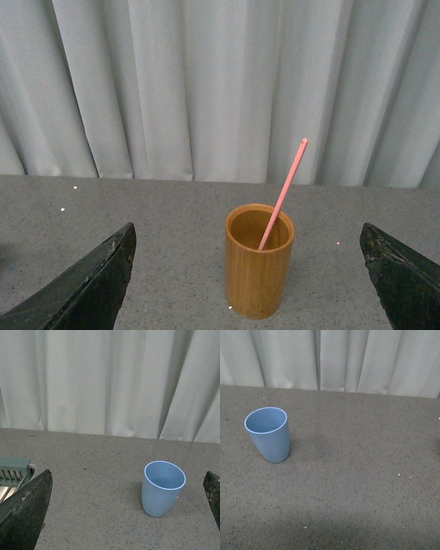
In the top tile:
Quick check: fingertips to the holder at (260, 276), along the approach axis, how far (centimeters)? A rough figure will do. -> ~13 cm
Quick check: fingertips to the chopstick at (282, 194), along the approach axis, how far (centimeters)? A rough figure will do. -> ~20 cm
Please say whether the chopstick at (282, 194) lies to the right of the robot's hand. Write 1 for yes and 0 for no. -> 1
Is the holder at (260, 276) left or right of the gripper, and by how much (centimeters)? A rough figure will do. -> 4 cm right
